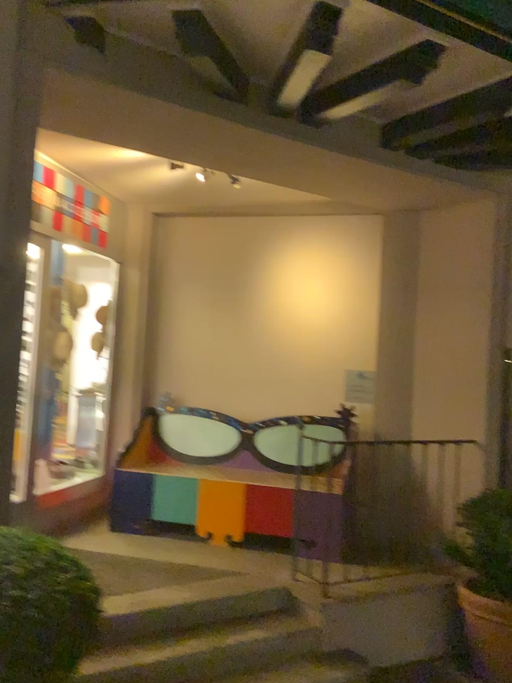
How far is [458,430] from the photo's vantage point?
15.3ft

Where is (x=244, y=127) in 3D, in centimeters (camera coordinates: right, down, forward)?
(-6, -109, 344)

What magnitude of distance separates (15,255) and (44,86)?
0.82 metres

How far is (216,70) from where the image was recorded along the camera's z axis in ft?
10.3

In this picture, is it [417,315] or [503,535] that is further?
[417,315]

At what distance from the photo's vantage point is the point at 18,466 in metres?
2.81

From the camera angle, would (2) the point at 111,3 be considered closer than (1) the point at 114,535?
Yes

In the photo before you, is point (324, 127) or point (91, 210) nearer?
point (324, 127)

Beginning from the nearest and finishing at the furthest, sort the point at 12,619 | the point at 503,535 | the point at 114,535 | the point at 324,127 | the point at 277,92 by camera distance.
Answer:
the point at 12,619, the point at 277,92, the point at 324,127, the point at 503,535, the point at 114,535

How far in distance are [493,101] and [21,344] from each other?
247 cm

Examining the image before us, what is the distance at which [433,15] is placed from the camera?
275cm

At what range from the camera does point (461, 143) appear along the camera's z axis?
3.73 m

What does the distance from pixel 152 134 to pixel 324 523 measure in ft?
8.43

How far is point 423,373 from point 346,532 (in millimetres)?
1249

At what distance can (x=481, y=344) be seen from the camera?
14.7 ft

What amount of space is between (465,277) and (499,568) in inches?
74.9

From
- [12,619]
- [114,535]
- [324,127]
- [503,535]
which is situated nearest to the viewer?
[12,619]

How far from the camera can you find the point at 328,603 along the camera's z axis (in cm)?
381

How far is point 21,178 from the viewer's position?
8.87ft

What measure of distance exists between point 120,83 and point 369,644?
10.7 feet

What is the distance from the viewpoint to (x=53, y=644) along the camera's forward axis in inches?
78.6

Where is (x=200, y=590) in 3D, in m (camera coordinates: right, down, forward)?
(-0.31, 1.37, 3.76)

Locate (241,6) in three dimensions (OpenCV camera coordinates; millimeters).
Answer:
(-57, -1337, 2681)
